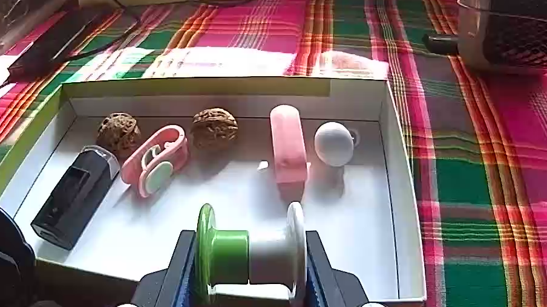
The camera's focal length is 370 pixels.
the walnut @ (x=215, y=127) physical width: 2.8 cm
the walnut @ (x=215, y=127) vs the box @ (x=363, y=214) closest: the box
